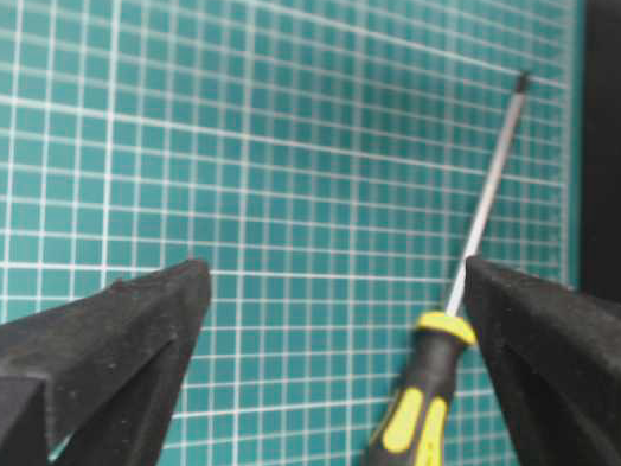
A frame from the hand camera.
Checking the screwdriver at pixel (424, 412) against the point at (550, 204), the one with less depth is the screwdriver at pixel (424, 412).
Seen from the camera, the point at (447, 442) lies at a depth of 322 mm.
The camera is separated from the point at (249, 16) by 275 mm.
The depth of the point at (603, 0) is 385 mm.
Measured from the camera, the point at (377, 32) is 306 mm away.
The camera sees the point at (349, 382) at a depth of 297 mm.
